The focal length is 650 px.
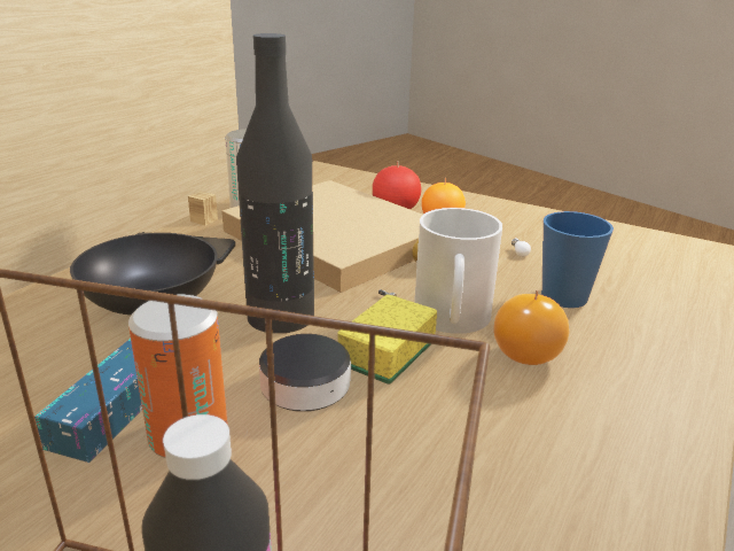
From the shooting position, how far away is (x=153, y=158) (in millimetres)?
1169

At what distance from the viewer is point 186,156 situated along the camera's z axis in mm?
1239

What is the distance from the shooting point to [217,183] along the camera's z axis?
1.334 m

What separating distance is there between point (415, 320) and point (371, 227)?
0.851ft

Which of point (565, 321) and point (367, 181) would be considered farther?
point (367, 181)

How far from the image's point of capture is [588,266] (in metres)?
0.740

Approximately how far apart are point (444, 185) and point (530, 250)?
0.551 feet

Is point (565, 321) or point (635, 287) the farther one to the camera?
point (635, 287)

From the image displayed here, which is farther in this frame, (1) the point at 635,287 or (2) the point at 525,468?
(1) the point at 635,287

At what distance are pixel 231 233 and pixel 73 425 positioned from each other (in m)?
0.461

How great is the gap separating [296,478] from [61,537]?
0.557 feet

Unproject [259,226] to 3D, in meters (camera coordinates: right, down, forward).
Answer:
(-0.107, -0.049, 0.650)

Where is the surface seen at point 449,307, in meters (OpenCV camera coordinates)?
(0.088, 0.034, 0.700)

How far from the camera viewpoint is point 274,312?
320 millimetres

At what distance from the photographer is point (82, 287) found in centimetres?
34.2

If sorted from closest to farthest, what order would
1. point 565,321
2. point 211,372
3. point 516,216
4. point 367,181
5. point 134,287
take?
point 211,372 < point 565,321 < point 134,287 < point 516,216 < point 367,181

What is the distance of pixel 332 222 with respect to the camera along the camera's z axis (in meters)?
0.904

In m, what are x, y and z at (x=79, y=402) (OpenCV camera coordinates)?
(-0.237, 0.105, 0.536)

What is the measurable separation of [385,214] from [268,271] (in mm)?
307

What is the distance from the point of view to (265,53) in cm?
59.5

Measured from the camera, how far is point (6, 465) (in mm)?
520

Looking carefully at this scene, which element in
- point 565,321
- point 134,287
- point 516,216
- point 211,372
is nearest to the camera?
point 211,372

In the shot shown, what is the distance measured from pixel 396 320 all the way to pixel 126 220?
2.250 ft
